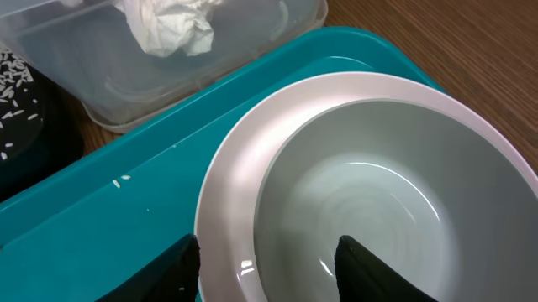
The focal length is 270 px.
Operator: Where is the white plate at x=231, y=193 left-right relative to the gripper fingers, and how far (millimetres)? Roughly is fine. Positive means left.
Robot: 20
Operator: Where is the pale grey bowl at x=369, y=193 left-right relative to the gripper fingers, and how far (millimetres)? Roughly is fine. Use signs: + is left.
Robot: -61
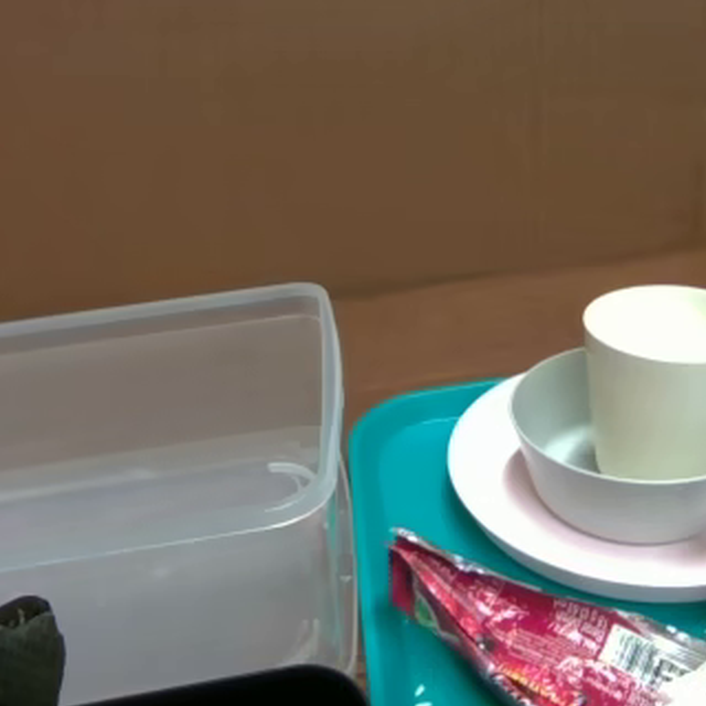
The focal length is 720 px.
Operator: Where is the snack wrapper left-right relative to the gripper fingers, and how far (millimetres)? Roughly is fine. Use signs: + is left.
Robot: -54
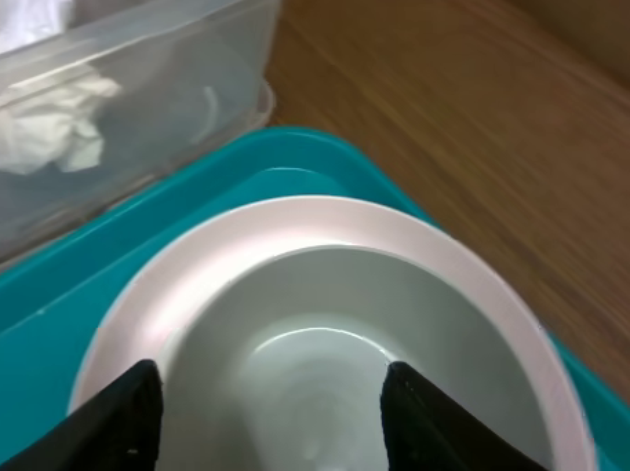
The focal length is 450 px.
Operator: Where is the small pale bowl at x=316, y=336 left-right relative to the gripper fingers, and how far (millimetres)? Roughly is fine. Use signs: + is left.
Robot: -19
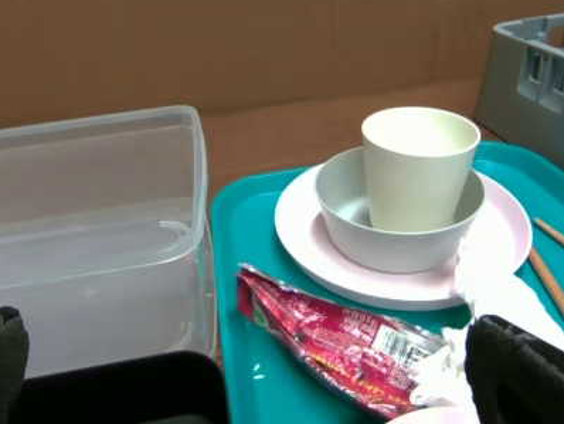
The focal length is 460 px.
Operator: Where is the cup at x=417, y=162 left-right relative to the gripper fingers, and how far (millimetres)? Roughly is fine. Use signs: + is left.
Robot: -108
